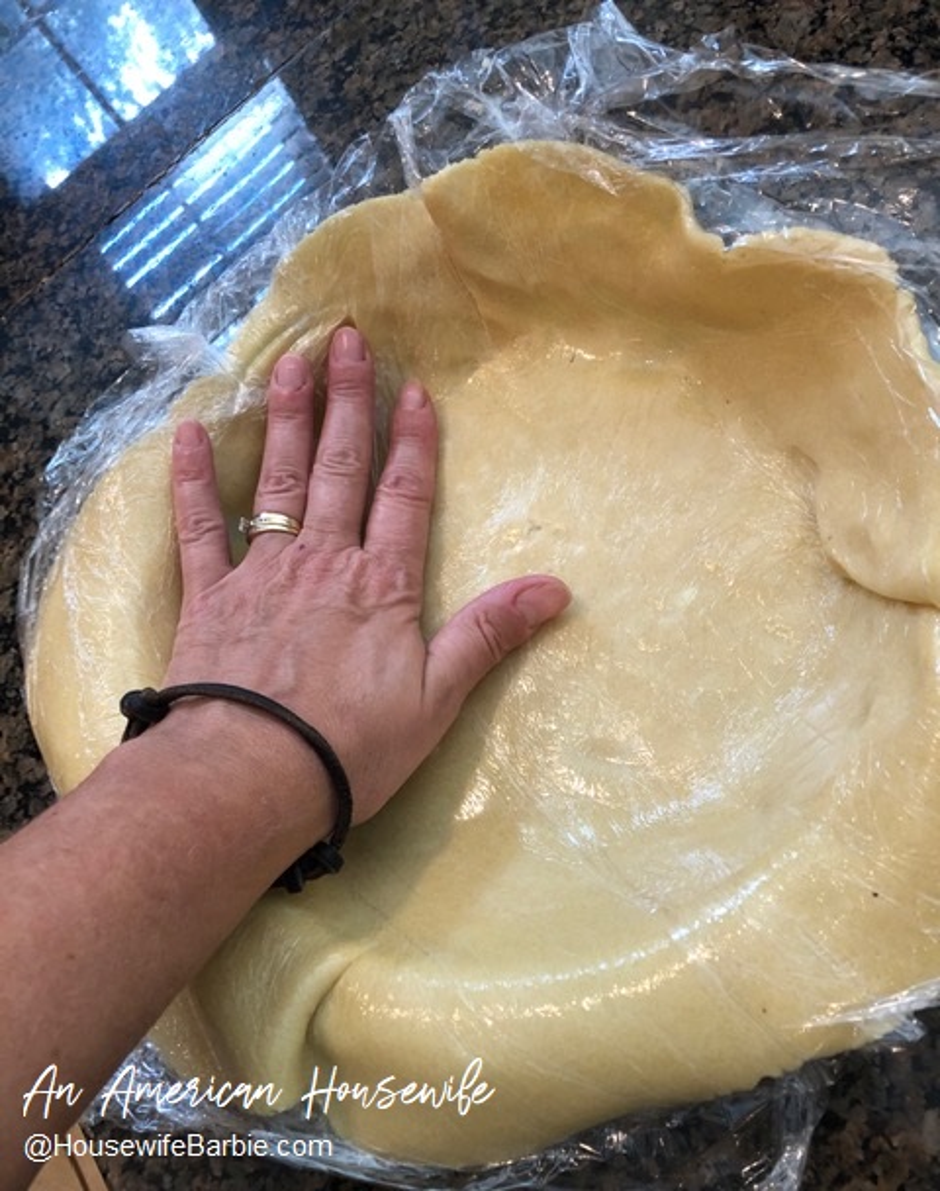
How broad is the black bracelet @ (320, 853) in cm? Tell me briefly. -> Around 7.8 cm, I'd say.
